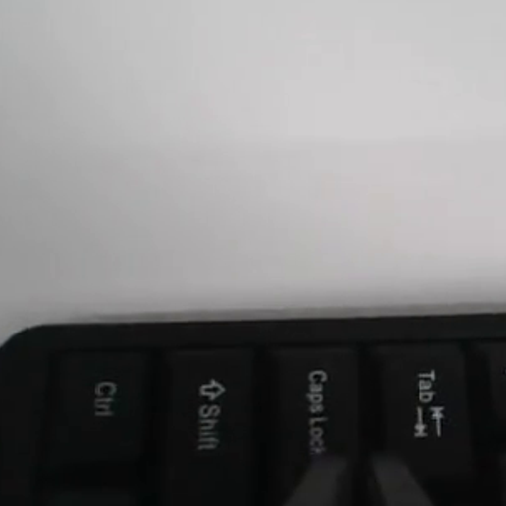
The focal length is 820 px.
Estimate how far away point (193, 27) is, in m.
0.193
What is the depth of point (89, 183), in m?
0.178
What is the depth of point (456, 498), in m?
0.138
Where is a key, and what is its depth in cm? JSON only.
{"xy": [102, 388], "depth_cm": 14.4}
